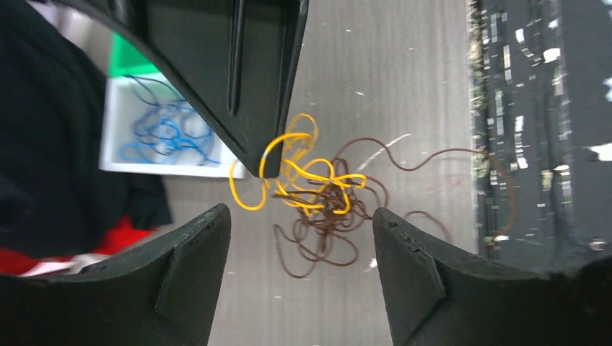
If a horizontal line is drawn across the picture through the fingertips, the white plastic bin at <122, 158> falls above it.
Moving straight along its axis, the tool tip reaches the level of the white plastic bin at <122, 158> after 20 centimetres.
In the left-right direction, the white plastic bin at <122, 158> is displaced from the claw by 24 centimetres left.
